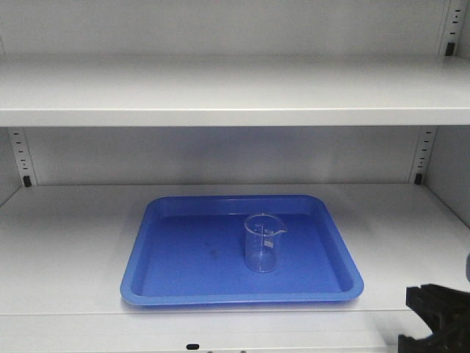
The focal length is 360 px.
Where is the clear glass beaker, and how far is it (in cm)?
(261, 251), 58.6 cm
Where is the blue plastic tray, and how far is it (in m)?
(184, 251), 0.597 m
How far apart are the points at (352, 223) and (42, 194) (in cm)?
63.5
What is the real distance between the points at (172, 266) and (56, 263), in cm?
18.7
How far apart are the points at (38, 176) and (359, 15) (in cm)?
74.1
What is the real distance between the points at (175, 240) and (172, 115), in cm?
30.7
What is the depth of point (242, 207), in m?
0.692
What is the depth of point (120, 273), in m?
0.558
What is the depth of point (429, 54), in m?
0.705
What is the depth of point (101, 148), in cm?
78.1
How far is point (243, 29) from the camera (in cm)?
68.6
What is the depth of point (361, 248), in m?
0.614
